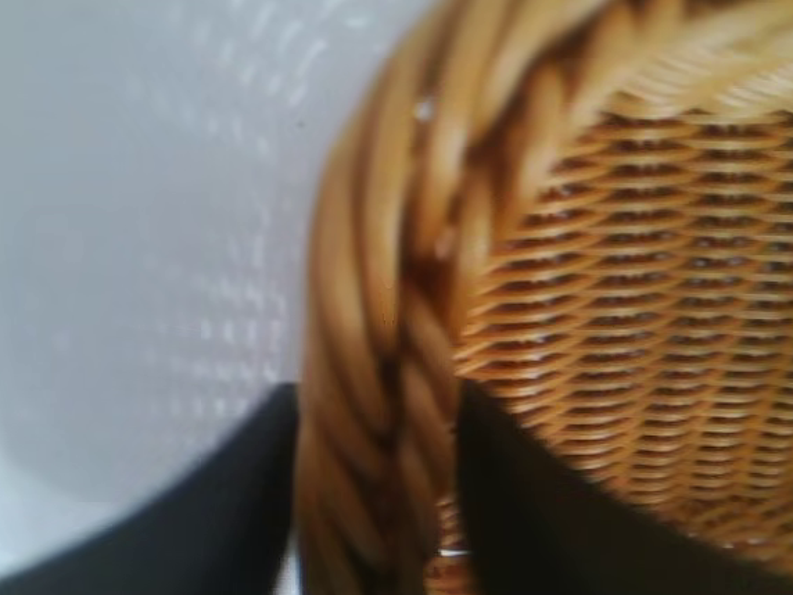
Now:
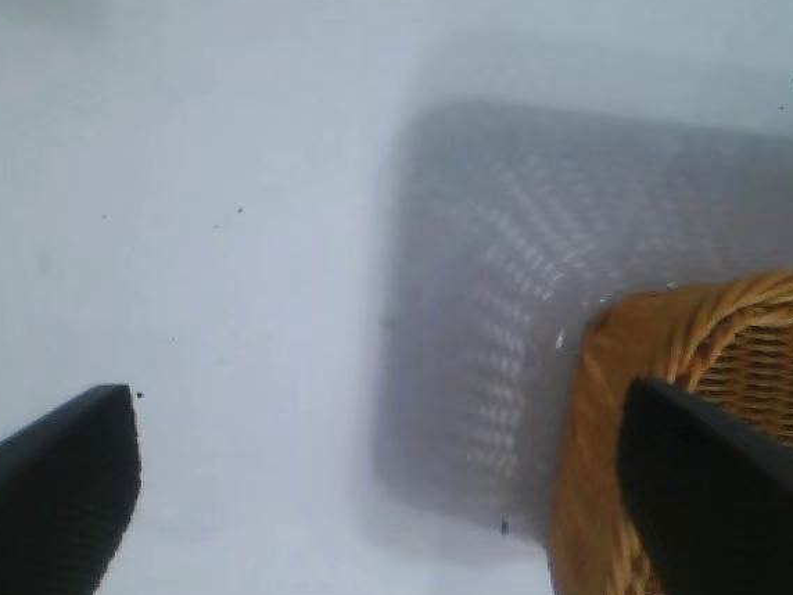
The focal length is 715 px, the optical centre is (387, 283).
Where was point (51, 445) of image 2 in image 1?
on the gripper
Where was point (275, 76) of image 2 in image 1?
out of view
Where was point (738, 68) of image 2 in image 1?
out of view
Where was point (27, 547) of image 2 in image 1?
on the gripper
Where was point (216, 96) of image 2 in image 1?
out of view
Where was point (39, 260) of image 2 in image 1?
out of view
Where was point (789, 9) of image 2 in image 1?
out of view
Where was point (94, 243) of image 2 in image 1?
out of view
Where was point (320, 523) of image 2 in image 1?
out of view
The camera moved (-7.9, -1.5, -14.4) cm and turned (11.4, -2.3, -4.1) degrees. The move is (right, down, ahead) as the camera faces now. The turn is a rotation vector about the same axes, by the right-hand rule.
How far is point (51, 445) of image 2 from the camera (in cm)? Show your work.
Same point in image 1: it moves with the camera, so can't triangulate
Depth by eye ≈ 9.6 cm
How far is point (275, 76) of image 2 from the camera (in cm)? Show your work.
Same point in image 1: out of view, so can't triangulate
Depth by eye ≈ 24.5 cm
